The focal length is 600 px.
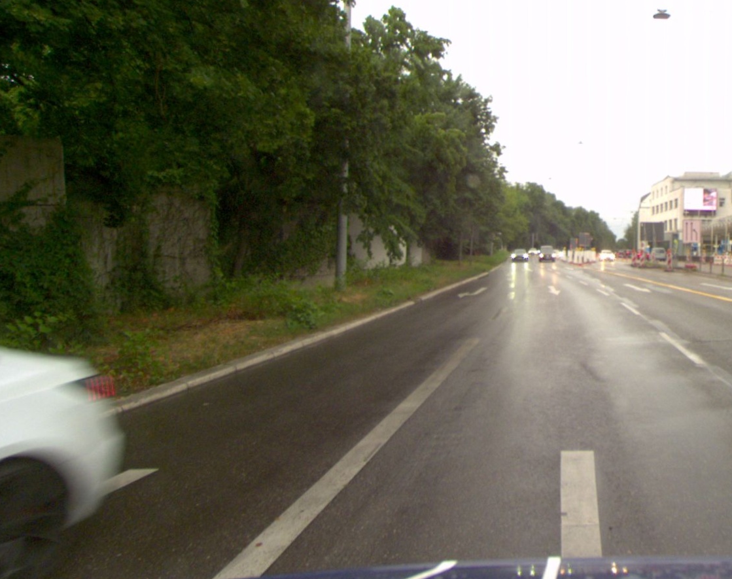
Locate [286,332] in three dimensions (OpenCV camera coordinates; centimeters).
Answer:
(-129, 80, 1267)

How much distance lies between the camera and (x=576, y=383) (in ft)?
23.5

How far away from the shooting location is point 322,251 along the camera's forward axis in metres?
20.9

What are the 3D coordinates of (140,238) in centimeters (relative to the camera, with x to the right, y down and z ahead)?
(-436, -111, 1474)

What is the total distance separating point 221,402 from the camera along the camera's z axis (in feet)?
27.3

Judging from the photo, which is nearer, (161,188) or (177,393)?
(177,393)

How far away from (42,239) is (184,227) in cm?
469

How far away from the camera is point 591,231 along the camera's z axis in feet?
234

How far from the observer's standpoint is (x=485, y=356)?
9.51m

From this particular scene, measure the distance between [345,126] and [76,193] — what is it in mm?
5654

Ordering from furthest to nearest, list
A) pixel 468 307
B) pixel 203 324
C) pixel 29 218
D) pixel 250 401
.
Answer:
pixel 468 307, pixel 203 324, pixel 29 218, pixel 250 401

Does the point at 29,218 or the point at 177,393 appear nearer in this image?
the point at 177,393

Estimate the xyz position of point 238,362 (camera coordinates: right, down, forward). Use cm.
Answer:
(-171, 110, 1018)

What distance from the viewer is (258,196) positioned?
1676cm

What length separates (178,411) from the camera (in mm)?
8037

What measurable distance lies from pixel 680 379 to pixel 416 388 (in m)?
3.33

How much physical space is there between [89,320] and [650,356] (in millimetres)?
8487

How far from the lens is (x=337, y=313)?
14907 mm

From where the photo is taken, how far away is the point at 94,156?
1255 cm

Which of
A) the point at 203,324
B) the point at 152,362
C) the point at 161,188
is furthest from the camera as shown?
the point at 161,188

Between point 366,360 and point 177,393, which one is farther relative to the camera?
point 366,360

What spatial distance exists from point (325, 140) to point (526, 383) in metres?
11.8

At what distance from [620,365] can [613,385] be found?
1310 millimetres
